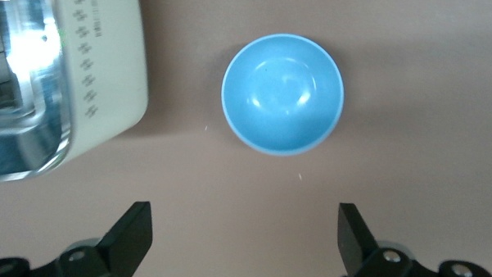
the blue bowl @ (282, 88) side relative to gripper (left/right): Right
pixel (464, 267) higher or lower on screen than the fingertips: Lower
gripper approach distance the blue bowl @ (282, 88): 23.2cm
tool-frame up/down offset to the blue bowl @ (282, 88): 5.9cm up
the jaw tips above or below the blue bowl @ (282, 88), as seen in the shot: Below
